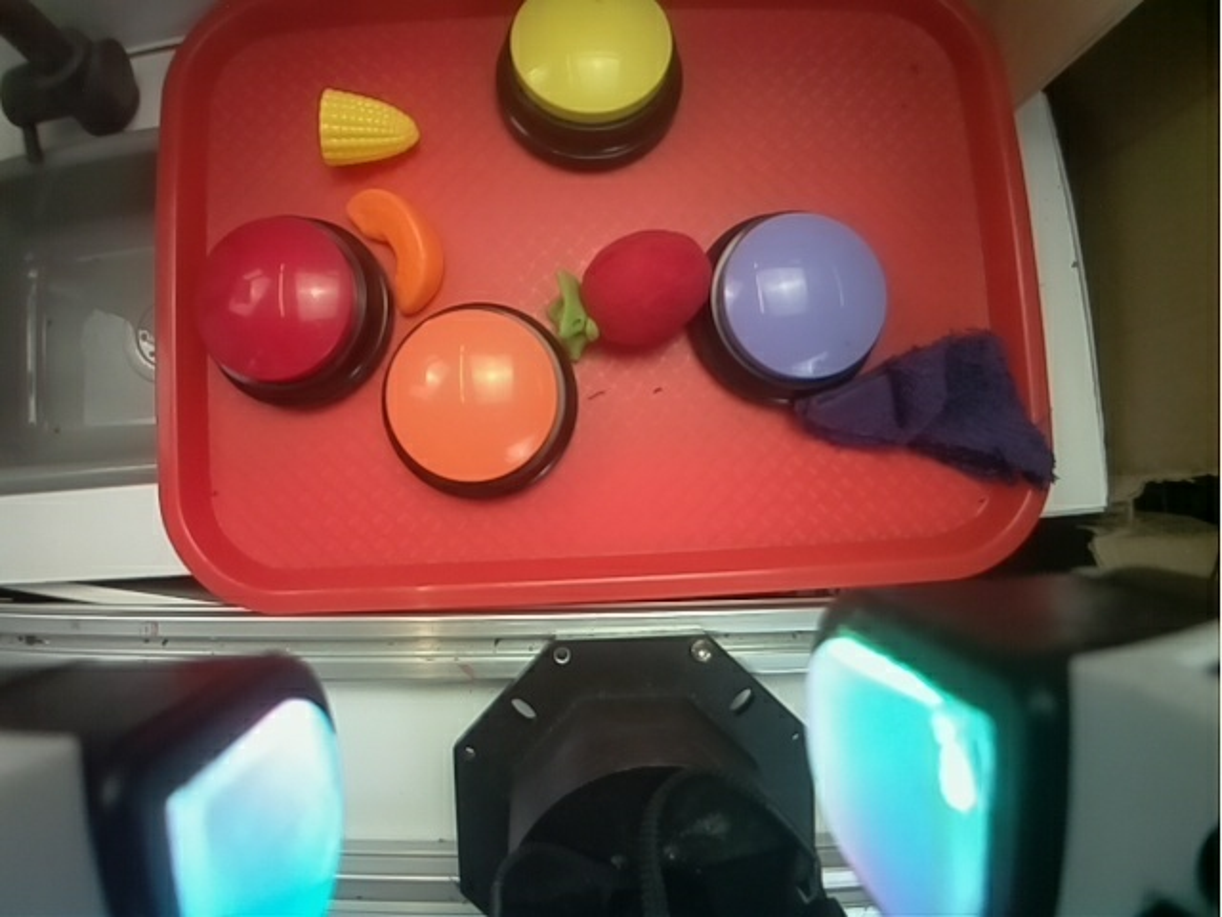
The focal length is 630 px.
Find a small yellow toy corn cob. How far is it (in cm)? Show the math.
Position in the image: (367, 128)
Edges: (319, 127), (417, 127)
Apparent size = 417 - 319 = 98 px
Physical size ~ 4.3 cm
Depth = focal length * physical size / apparent size = 630 * 4.3 / 98 = 27.6 cm
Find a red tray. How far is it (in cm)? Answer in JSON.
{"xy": [629, 533], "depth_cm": 29.4}
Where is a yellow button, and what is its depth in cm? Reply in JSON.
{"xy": [592, 65], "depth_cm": 26.3}
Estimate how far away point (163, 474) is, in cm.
28.6
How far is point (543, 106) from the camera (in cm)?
26.8
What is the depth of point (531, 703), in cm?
27.2
